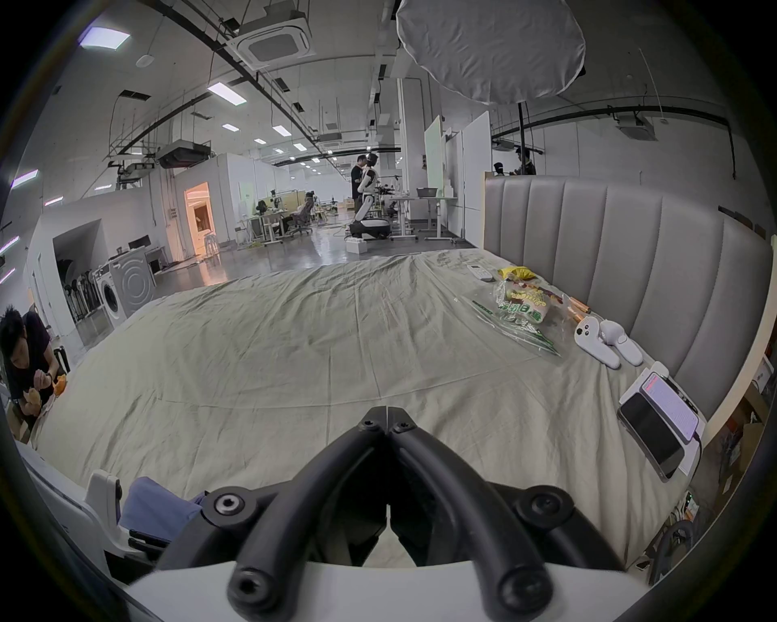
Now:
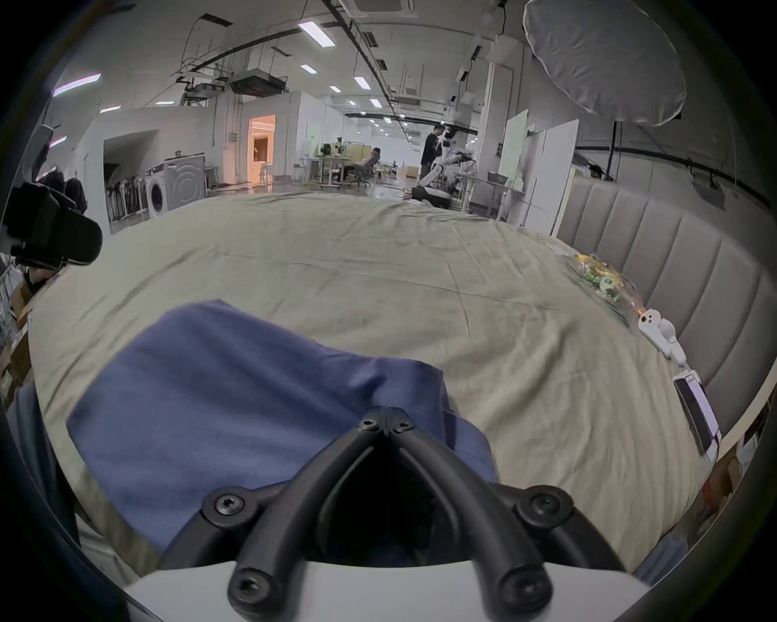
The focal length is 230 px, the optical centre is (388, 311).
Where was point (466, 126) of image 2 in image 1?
[391, 145]
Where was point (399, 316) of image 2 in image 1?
[270, 451]
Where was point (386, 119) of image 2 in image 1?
[314, 159]
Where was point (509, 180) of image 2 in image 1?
[438, 190]
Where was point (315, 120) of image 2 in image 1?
[246, 179]
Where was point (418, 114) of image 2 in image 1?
[343, 147]
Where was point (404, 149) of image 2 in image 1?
[339, 183]
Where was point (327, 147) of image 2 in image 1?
[262, 204]
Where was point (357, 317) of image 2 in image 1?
[242, 458]
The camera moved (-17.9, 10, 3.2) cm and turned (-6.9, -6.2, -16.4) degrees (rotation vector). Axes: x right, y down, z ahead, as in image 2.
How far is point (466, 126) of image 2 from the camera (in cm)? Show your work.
Same point in image 1: (391, 145)
Lens distortion: too large to triangulate
Depth by eye: about 526.0 cm
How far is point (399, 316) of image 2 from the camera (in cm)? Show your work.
Same point in image 1: (270, 451)
Lens distortion: too large to triangulate
Depth by eye: about 24.1 cm
